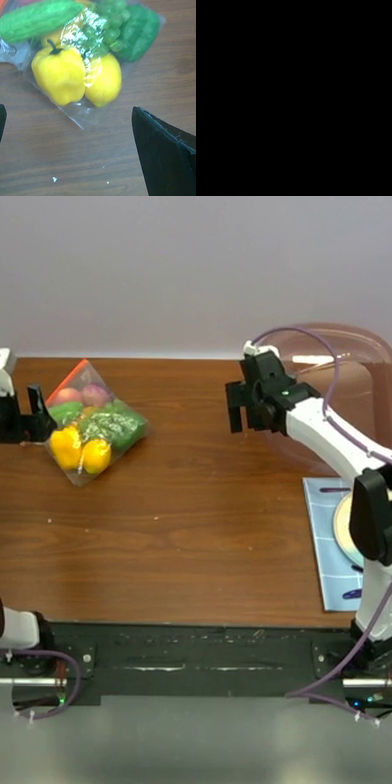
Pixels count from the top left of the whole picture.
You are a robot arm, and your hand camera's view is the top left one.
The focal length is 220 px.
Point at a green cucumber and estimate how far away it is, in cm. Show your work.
Location: (37, 19)
Opposite edges: (34, 2), (44, 34)
Size in pixels = √((44 - 34)² + (34 - 2)²) = 34 px
Actual size ≈ 4.5 cm
Distance from the camera = focal length × actual size / size in pixels = 220 × 4.5 / 34 = 29.1 cm
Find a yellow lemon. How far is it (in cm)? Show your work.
Location: (105, 81)
Opposite edges: (102, 106), (105, 55)
Size in pixels = √((105 - 102)² + (106 - 55)²) = 51 px
Actual size ≈ 7.7 cm
Distance from the camera = focal length × actual size / size in pixels = 220 × 7.7 / 51 = 33.2 cm
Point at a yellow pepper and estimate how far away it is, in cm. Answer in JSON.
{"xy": [60, 73], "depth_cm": 28.7}
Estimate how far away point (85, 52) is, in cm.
30.6
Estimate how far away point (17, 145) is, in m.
0.343
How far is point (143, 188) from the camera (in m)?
0.367
